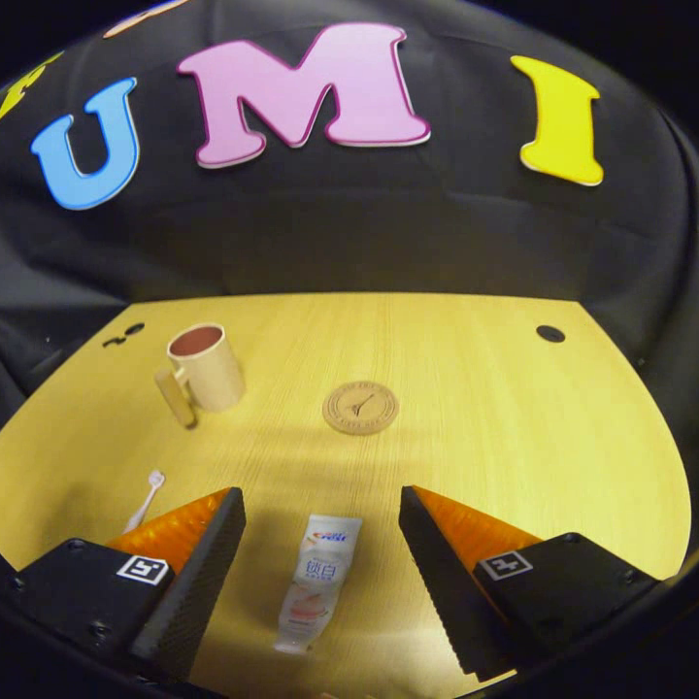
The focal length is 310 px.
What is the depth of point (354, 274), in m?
0.583
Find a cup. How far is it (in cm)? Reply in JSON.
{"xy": [205, 369], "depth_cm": 35.1}
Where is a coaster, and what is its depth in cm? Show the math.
Pixel: (361, 406)
Edges: (322, 408), (397, 408)
Size in the image = 397 − 322 = 75 px
Physical size ≈ 9.1 cm
Distance from the camera = focal length × physical size ÷ size in the image = 310 × 9.1 ÷ 75 = 37.6 cm
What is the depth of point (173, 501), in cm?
28.3
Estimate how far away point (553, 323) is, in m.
0.452
